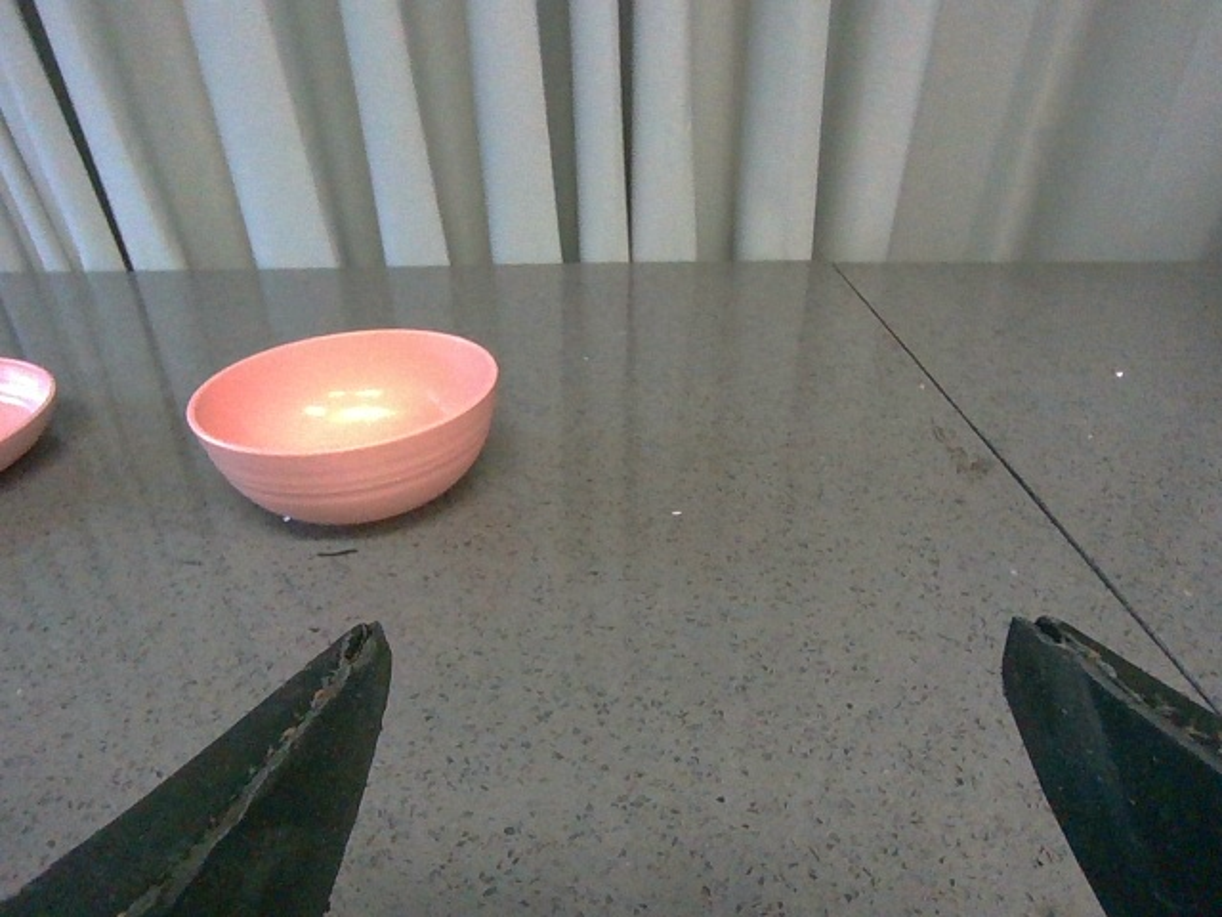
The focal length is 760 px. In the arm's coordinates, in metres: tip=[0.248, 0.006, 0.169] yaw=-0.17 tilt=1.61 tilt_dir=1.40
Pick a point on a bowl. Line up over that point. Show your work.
Bowl: pixel (350, 428)
Where the gripper would land: below the image
Offset right in the image ≈ -0.151 m
Offset up in the image ≈ 0.287 m
Image right, in the arm's axes = (cos(yaw), sin(yaw)) = (cos(-0.17), sin(-0.17)) = (0.986, -0.169)
Image up, in the arm's axes = (-sin(yaw), cos(yaw)) = (0.169, 0.986)
Move = offset right · image right + offset up · image up = -0.151 · (0.986, -0.169) + 0.287 · (0.169, 0.986) = (-0.100, 0.309) m
Target = tip + move = (0.248, 0.006) + (-0.100, 0.309) = (0.148, 0.315) m
Length of the move = √((-0.100)² + 0.309²) = 0.325 m
Lined up before moving (within 0.02 m)? 0.325 ≥ 0.02, so no
